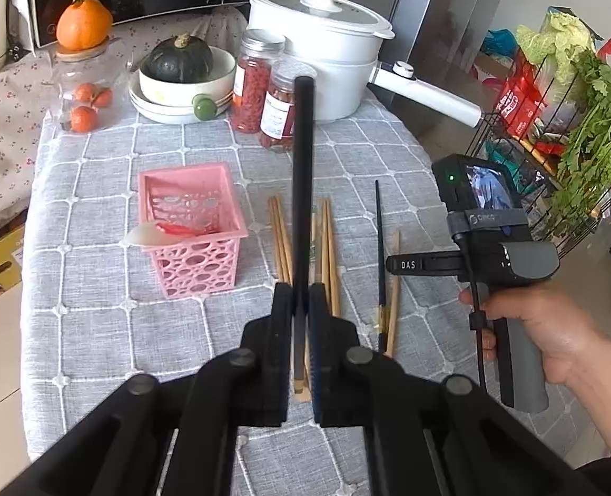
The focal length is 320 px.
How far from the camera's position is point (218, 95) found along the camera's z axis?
1.304 feet

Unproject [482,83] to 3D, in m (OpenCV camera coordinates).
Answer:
(1.371, -1.210, 1.975)

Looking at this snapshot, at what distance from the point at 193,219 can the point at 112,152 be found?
187 mm

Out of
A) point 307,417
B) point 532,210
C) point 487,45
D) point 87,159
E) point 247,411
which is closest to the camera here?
point 247,411

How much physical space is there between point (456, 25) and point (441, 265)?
812 mm

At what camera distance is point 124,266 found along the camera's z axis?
0.925 feet

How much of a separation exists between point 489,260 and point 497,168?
10.8cm

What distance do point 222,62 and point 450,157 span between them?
379 millimetres

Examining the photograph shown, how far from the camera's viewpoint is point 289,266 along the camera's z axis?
1.047ft

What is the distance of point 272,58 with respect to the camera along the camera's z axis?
350 mm

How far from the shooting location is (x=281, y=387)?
0.237ft

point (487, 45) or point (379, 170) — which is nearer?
point (379, 170)

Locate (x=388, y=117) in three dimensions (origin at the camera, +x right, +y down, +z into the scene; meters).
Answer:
(0.156, -0.239, 0.554)

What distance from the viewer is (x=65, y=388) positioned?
19.9 cm

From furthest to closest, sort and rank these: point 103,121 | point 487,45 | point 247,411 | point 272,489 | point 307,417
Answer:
1. point 487,45
2. point 103,121
3. point 307,417
4. point 272,489
5. point 247,411

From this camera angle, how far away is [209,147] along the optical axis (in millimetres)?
405

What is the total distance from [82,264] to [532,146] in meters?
0.653

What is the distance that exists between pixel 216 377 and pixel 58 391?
0.245m

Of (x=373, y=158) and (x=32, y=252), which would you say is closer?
(x=32, y=252)

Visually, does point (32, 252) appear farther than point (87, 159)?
No

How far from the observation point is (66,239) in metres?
0.275

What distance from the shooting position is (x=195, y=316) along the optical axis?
0.276 metres

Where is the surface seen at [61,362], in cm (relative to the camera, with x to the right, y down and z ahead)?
(-21.0, 10.8, 21.1)
